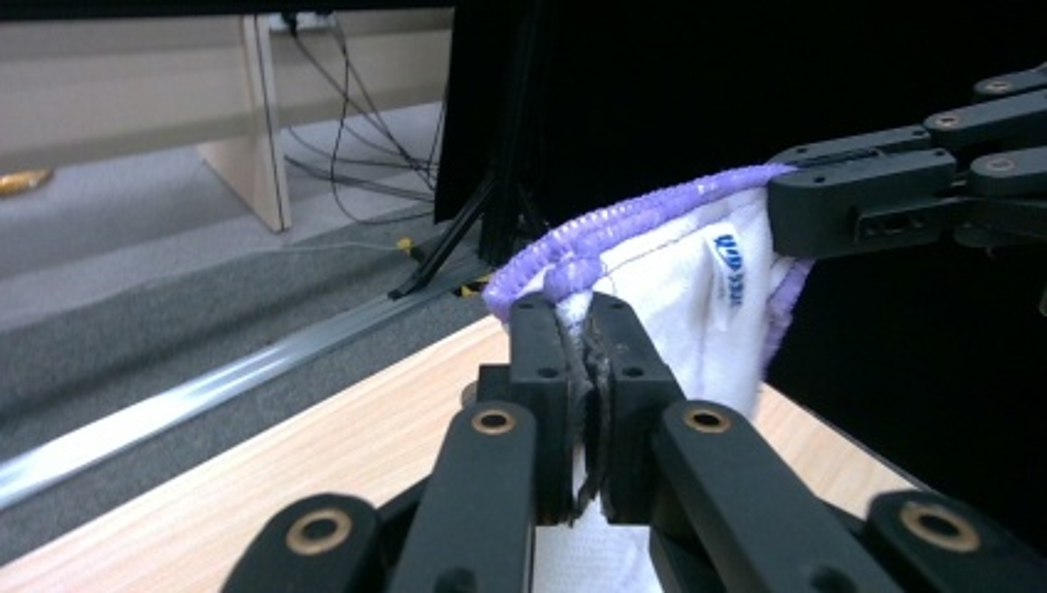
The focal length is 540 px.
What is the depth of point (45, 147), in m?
1.111
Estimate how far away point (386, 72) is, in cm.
155.8
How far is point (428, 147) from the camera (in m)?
2.066
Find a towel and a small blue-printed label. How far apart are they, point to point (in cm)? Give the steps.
Towel: pixel (670, 250), depth ≈ 12.7 cm
Small blue-printed label: pixel (722, 233), depth ≈ 13.4 cm
Gap across the image ≈ 1.6 cm
Depth gap = 13.4 − 12.7 = 0.7 cm
Straight-line distance = √(gap across the image² + depth gap²) = √(1.6² + 0.7²) = 1.7 cm
